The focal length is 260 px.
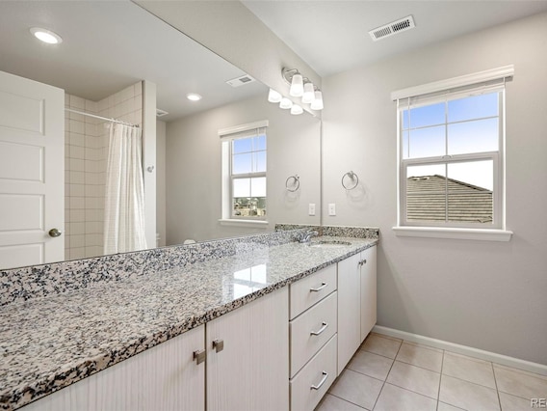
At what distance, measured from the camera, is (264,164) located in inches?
81.1

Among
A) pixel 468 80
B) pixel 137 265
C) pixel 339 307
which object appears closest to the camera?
pixel 137 265

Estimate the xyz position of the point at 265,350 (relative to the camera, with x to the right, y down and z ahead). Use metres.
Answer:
(-0.03, 0.57, 1.05)

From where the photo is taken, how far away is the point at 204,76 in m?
1.57

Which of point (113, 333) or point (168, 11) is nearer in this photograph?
point (113, 333)

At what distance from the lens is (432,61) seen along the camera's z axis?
6.98ft

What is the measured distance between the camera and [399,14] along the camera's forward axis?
1825 millimetres

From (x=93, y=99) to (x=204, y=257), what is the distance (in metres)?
0.91

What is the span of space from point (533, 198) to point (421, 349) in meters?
1.41

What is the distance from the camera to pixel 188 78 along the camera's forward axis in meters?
1.47

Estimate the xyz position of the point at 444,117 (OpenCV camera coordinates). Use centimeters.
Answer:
(143, -73, 214)

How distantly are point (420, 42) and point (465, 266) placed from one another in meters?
1.84

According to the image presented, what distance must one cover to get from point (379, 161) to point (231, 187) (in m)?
1.39

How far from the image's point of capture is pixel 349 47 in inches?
86.9

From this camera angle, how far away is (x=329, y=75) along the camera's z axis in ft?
8.76

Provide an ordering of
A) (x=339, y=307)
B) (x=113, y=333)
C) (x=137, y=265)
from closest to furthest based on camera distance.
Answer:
(x=113, y=333) < (x=137, y=265) < (x=339, y=307)

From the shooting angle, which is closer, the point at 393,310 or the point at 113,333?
the point at 113,333

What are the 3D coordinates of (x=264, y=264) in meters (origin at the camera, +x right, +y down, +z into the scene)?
(-0.05, 0.32, 1.45)

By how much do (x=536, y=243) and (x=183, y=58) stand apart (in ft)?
8.40

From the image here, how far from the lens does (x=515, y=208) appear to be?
5.98ft

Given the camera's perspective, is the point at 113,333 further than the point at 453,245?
No

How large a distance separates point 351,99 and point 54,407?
2.72 m

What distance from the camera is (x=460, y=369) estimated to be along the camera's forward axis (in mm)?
1830
